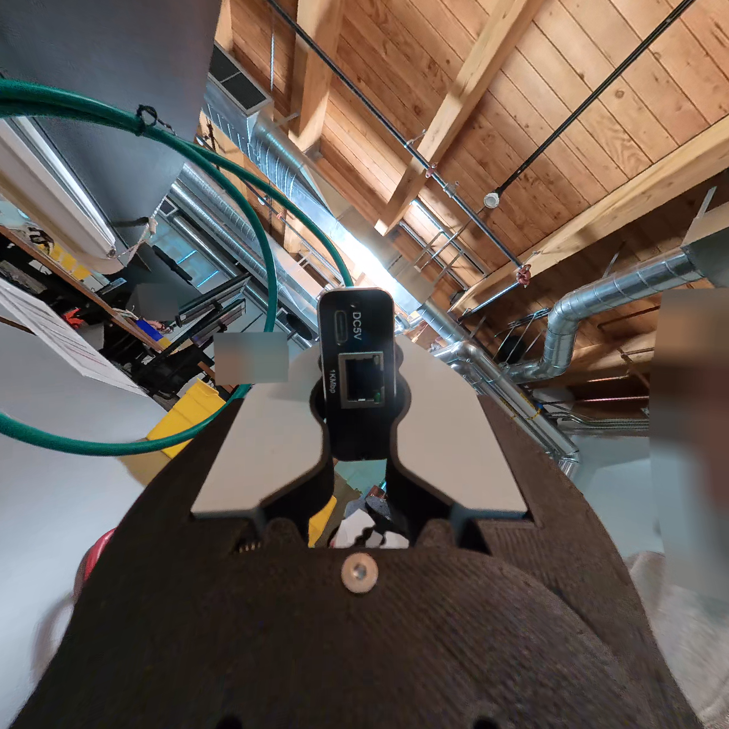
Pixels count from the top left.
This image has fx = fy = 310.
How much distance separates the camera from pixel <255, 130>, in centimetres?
Approximately 274.3 centimetres.

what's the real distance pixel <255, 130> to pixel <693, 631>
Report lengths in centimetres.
Estimated: 363.2 centimetres.

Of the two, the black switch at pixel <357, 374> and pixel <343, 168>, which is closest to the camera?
That would be the black switch at pixel <357, 374>.

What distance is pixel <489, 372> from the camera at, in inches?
Around 112.5 inches.

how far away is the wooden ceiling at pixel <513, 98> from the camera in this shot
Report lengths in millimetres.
2080 millimetres, roughly.

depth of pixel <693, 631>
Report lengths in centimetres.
That's 28.3 centimetres.

